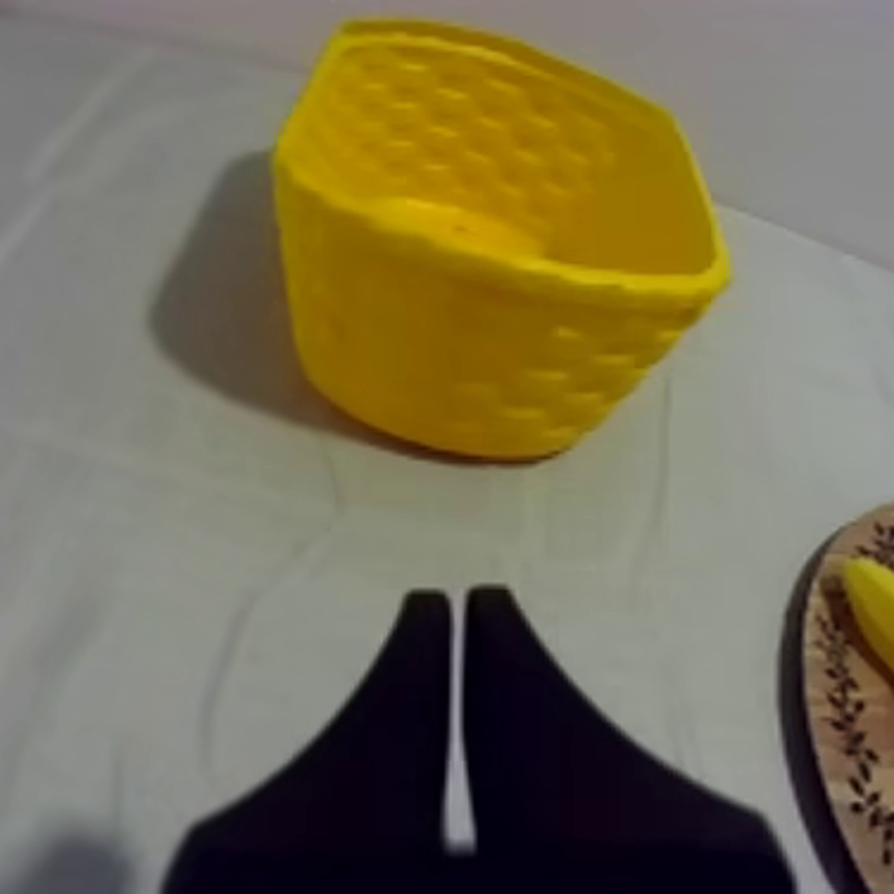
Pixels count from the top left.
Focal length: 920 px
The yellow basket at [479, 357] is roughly 17.2 centimetres across.
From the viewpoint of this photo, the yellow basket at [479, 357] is 34.7 centimetres away.
